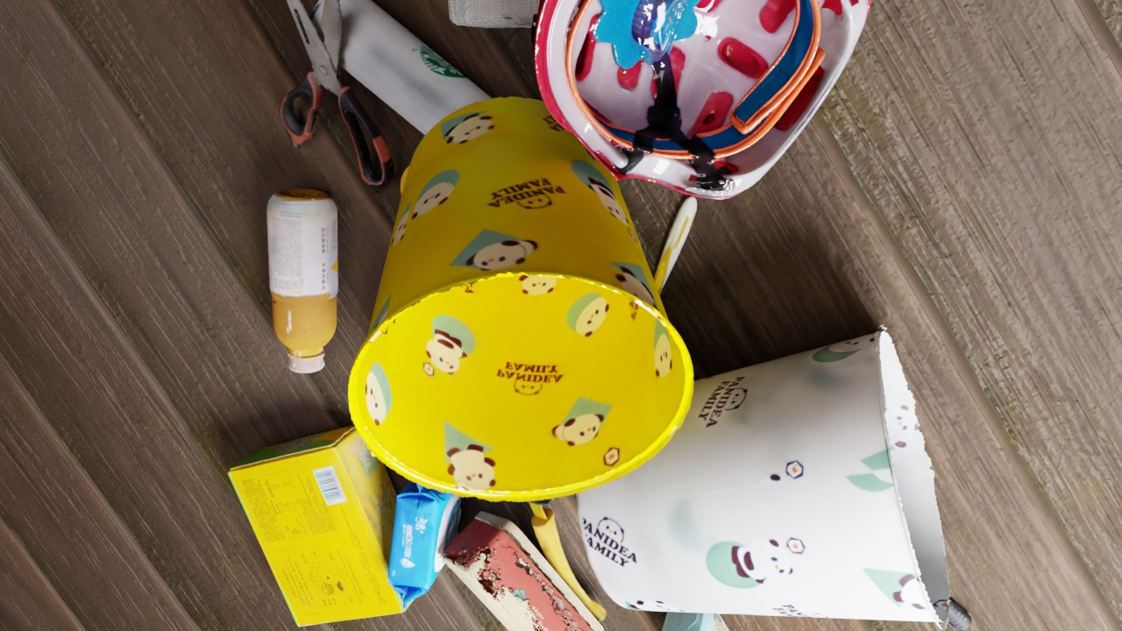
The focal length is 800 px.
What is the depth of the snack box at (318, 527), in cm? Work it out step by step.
Endpoints: (292, 440), (371, 617)
Real size ≈ 22.1 cm
Size in the image = sqrt((371 - 292)^2 + (617 - 440)^2) = 194 px
Distance = focal length * real size / size in the image = 800 * 22.1 / 194 = 91.1 cm
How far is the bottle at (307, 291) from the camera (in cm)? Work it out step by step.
Endpoints: (301, 188), (304, 373)
Real size ≈ 19.1 cm
Size in the image = sqrt((304 - 301)^2 + (373 - 188)^2) = 185 px
Distance = focal length * real size / size in the image = 800 * 19.1 / 185 = 82.6 cm
